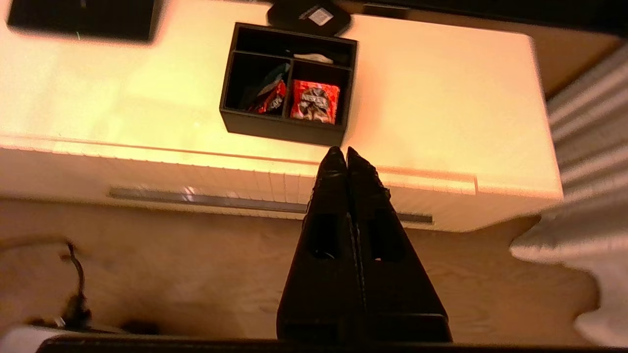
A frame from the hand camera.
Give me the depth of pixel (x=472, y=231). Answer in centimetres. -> 88.4 cm
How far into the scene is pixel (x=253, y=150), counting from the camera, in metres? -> 0.440 m
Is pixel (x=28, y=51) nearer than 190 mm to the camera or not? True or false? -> false
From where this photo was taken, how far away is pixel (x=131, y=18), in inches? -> 19.0 in
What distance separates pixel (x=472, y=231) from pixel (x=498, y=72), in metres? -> 0.524 m
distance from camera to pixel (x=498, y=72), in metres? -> 0.497 m
